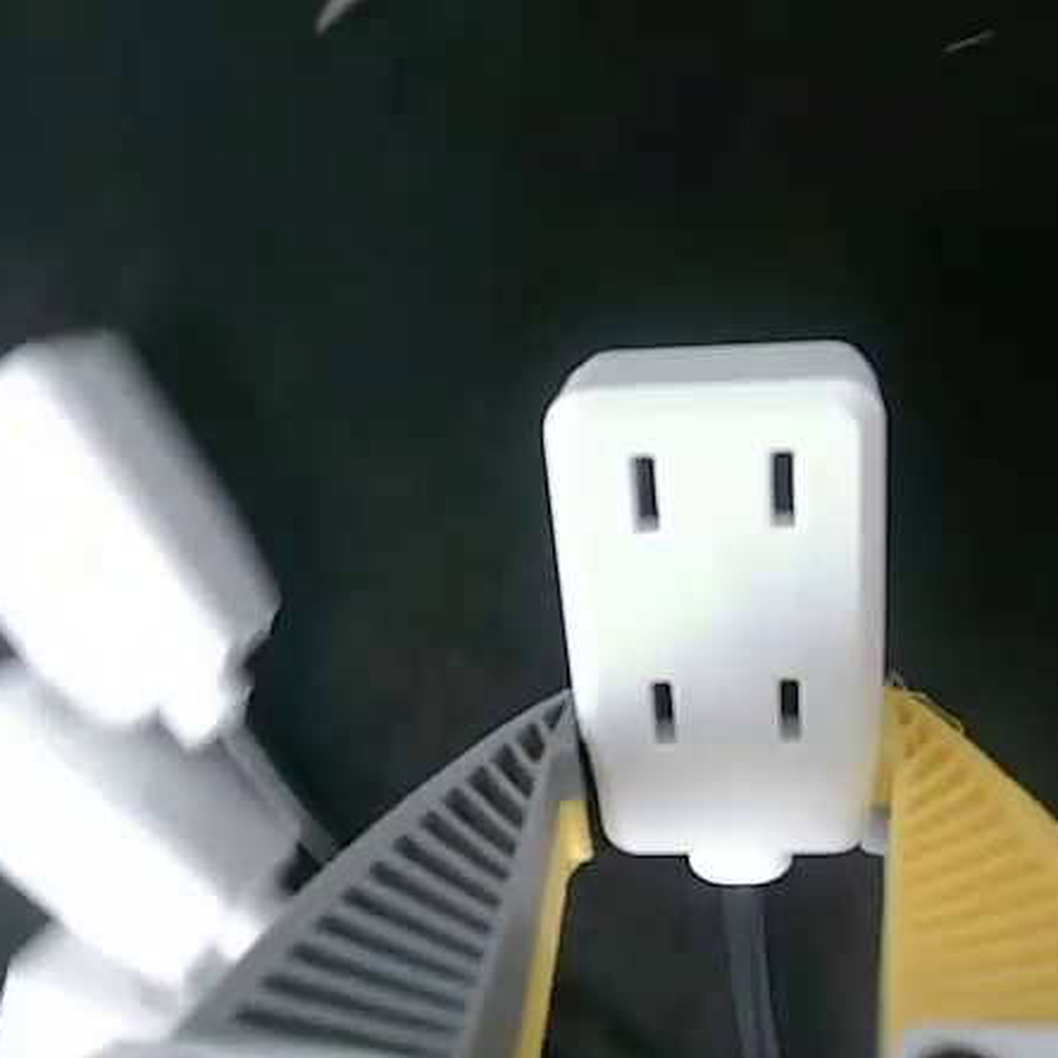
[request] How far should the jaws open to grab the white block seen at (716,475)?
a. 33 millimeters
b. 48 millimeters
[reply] a
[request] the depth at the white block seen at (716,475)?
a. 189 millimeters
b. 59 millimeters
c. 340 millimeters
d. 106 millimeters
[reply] d
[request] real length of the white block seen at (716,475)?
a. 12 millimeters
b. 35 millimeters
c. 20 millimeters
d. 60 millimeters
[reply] d
